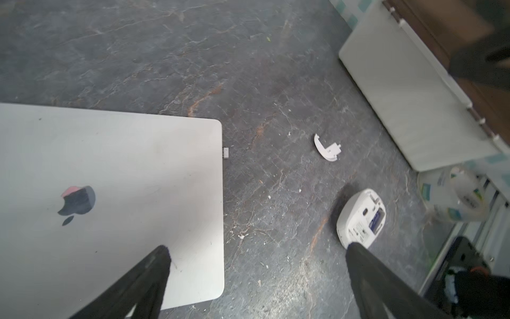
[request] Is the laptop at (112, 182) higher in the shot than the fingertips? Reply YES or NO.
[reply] YES.
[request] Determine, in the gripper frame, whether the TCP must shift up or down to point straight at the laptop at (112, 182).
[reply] down
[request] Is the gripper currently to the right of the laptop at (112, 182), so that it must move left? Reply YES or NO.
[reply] YES.
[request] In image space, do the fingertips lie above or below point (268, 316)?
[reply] Above.
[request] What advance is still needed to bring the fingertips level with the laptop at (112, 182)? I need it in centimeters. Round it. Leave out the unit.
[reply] 11
